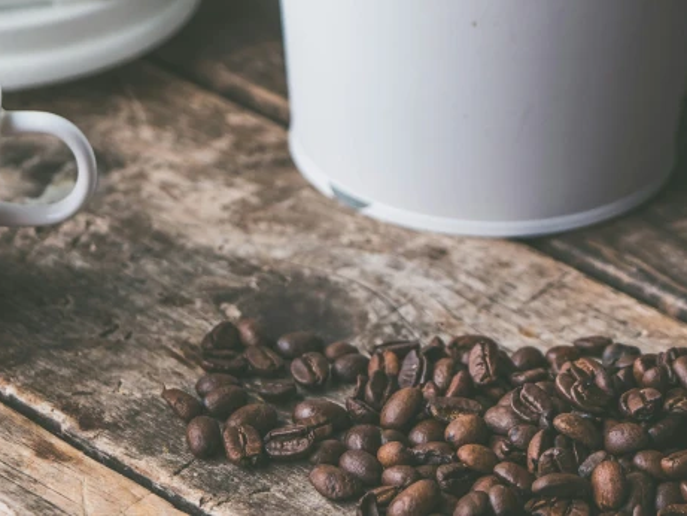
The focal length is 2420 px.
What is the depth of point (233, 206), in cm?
64.5
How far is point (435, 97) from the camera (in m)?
0.617
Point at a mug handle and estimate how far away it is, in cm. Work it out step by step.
Pixel: (81, 170)
Edge pixels: (42, 225), (54, 114)
Apparent size = sqrt((54 - 42)**2 + (225 - 114)**2) = 112 px
Physical size ~ 2.8 cm
Distance from the camera = focal length * physical size / apparent size = 2420 * 2.8 / 112 = 60.5 cm
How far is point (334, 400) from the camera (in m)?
0.577
